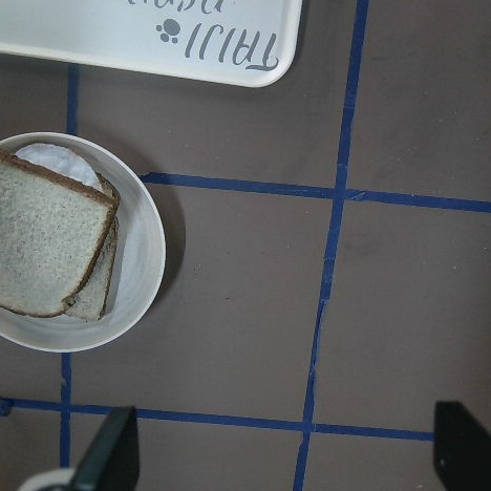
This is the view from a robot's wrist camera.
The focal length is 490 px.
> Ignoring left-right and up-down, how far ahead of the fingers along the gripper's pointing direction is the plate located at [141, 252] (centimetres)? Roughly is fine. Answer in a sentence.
The forward offset of the plate located at [141, 252] from the gripper's fingertips along the approach axis is 29 centimetres.
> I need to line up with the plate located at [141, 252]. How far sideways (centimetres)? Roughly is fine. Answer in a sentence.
Seen from the wrist camera, the plate located at [141, 252] is offset from the fingertips by 11 centimetres left.
